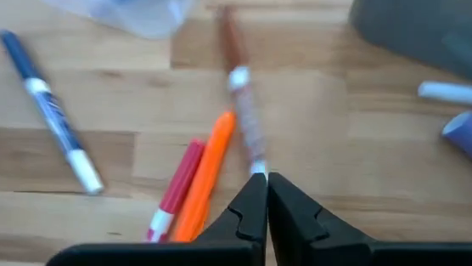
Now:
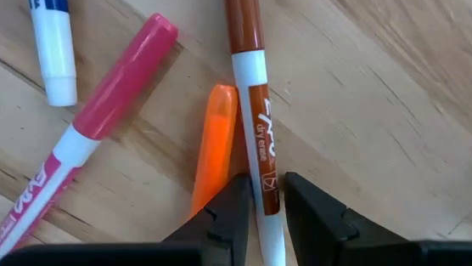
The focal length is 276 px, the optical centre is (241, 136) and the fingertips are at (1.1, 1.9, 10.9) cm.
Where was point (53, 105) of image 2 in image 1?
[91, 193]
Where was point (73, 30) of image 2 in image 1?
[88, 156]
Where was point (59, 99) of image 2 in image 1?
[94, 187]
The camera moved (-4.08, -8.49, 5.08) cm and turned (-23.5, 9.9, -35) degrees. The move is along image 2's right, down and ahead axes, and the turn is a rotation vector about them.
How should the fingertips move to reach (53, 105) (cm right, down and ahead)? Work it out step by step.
Match in image 1: (91, 193)
Lens distortion: small
Without the rotation = (91, 193) rotated by (23.5, -9.9, 35) degrees = (40, -49)
Shift in y = -49 - 105 = -154 px
Pixels from centre = -49 - 136 = -185 px
Depth = (focal length × move down - pixels from centre × move ahead) / shift = (276 × (-8.49) - (-185) × 5.08) / (-154) = (-2343.24 - (-939.8)) / (-154) = -1403.44 / (-154) = 9.1 cm
Right of the camera = (x - centre x) × depth / focal length = (53 - 241) × 9.1 / 276 = -6.2 cm
Down from the camera = (y - centre y) × depth / focal length = (105 - 136) × 9.1 / 276 = -1.0 cm
From the fingertips = (right, down, depth) - fingertips = (-6.2, -1.0, 9.1) - (1.1, 1.9, 10.9) = (-7.3, -2.9, -1.8) cm
Between the fingers? no
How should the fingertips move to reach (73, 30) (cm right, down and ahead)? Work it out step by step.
Match in image 1: (88, 156)
Lens distortion: small
Without the rotation = (88, 156) rotated by (23.5, -9.9, 35) degrees = (53, -98)
Shift in y = -98 - 30 = -128 px
Pixels from centre = -98 - 136 = -234 px
Depth = (focal length × move down - pixels from centre × move ahead) / shift = (276 × (-8.49) - (-234) × 5.08) / (-128) = (-2343.24 - (-1188.72)) / (-128) = -1154.52 / (-128) = 9.0 cm
Right of the camera = (x - centre x) × depth / focal length = (73 - 241) × 9.0 / 276 = -5.5 cm
Down from the camera = (y - centre y) × depth / focal length = (30 - 136) × 9.0 / 276 = -3.5 cm
From the fingertips = (right, down, depth) - fingertips = (-5.5, -3.5, 9.0) - (1.1, 1.9, 10.9) = (-6.6, -5.4, -1.9) cm
Between the fingers? no
